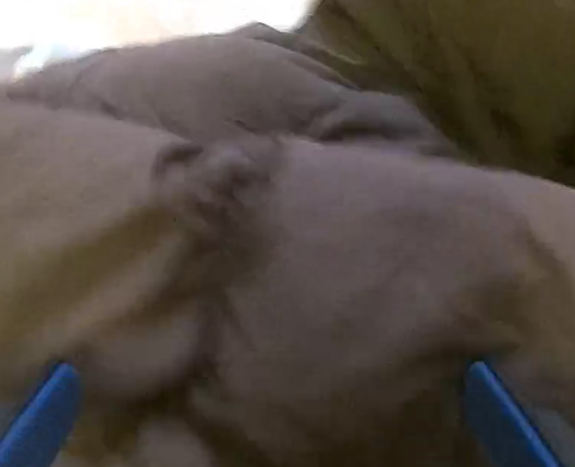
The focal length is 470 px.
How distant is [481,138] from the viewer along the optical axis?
191mm

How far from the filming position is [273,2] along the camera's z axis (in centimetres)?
24.7

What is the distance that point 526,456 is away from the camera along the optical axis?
0.264ft

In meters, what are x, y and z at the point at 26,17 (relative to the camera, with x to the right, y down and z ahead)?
(-0.164, -0.137, 0.242)

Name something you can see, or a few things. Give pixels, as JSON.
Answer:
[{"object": "puffy brown quilted hooded jacket", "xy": [270, 277]}]

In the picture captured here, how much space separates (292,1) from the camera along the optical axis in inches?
9.75

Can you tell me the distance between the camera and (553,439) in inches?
3.04

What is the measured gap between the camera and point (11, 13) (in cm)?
24.3

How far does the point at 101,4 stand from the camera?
0.802 ft

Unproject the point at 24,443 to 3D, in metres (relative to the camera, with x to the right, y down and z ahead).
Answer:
(-0.055, 0.045, 0.082)

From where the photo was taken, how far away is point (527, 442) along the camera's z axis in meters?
0.08
